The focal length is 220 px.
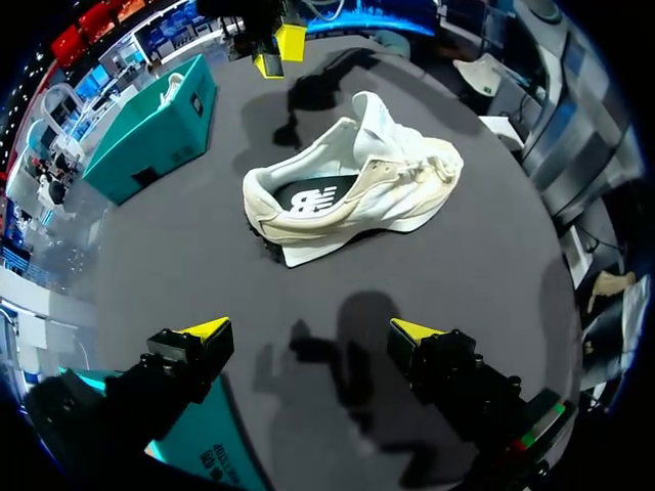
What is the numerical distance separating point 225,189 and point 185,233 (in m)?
0.10

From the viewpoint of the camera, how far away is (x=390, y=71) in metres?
0.43

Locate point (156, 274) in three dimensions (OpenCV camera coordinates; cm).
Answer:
(-27.2, 4.9, 27.9)

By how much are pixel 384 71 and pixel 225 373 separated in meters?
0.73

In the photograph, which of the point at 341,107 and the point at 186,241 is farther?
the point at 341,107

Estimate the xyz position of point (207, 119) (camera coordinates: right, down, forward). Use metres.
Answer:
(-0.264, -0.292, 0.390)

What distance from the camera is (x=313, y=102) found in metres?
0.38

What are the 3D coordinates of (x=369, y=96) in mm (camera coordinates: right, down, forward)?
(39, -117, 138)

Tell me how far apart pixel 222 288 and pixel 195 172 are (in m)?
0.24

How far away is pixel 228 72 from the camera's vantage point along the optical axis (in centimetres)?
54.8

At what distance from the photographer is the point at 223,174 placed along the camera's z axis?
334mm

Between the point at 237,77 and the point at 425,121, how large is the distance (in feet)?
1.92

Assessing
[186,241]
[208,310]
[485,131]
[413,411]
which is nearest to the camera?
[413,411]

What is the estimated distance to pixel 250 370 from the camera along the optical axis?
220mm

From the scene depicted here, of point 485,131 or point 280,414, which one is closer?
point 280,414

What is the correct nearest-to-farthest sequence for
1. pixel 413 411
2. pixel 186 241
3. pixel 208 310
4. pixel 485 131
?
pixel 413 411 < pixel 208 310 < pixel 186 241 < pixel 485 131

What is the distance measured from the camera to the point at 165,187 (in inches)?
13.73

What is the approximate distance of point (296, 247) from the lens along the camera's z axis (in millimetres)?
237

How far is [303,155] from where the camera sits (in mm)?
211

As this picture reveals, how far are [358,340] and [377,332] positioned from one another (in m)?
0.02

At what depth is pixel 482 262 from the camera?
23.4 cm

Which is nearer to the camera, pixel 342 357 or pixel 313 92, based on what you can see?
pixel 342 357

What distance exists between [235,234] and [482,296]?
0.34 m
